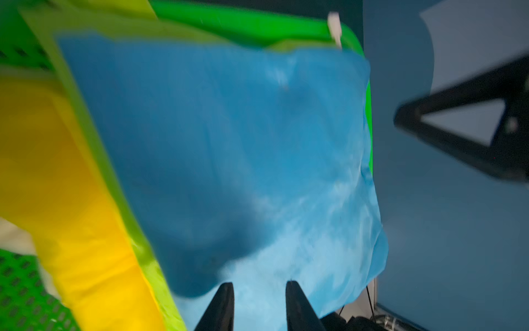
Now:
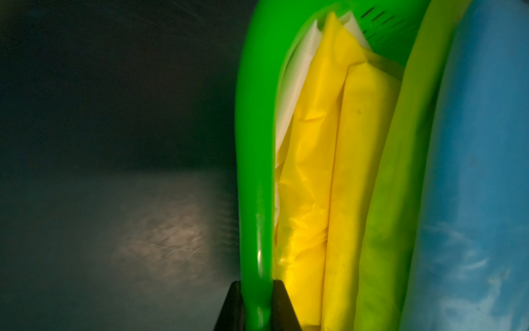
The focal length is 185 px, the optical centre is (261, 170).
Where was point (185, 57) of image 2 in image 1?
out of view
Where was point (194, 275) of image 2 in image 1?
out of view
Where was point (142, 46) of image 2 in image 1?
out of view
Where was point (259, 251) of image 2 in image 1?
moved
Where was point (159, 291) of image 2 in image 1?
out of view
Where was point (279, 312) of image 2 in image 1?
on the gripper
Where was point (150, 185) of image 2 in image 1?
out of view
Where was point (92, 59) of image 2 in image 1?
out of view
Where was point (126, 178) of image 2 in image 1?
out of view
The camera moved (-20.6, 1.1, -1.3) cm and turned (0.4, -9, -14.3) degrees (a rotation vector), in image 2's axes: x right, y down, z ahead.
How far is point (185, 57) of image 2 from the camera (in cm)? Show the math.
Same point in image 1: out of view, so can't triangulate
Depth ≈ 12.8 cm
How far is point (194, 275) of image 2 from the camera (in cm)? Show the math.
Same point in image 1: out of view, so can't triangulate
Depth ≈ 17.2 cm
